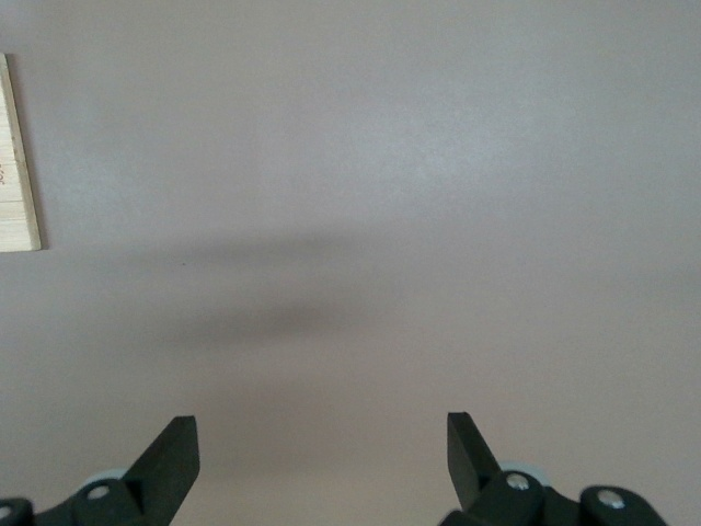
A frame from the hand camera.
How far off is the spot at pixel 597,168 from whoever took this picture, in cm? 51.2 cm.
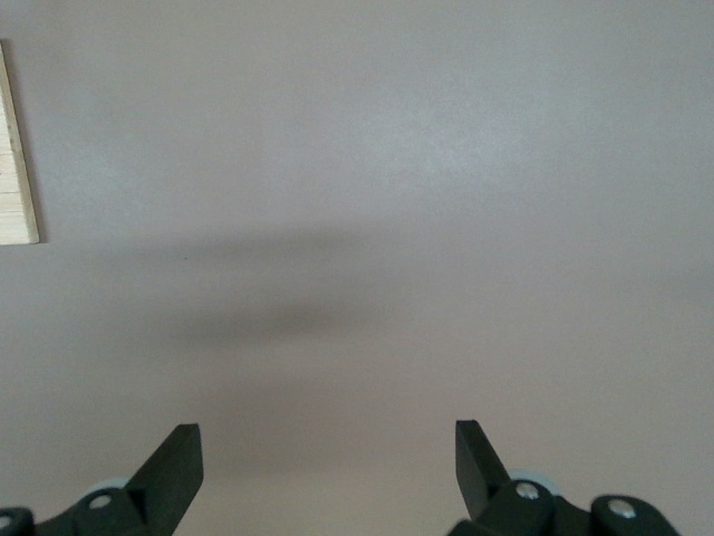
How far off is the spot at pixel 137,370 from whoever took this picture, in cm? 57.9 cm.
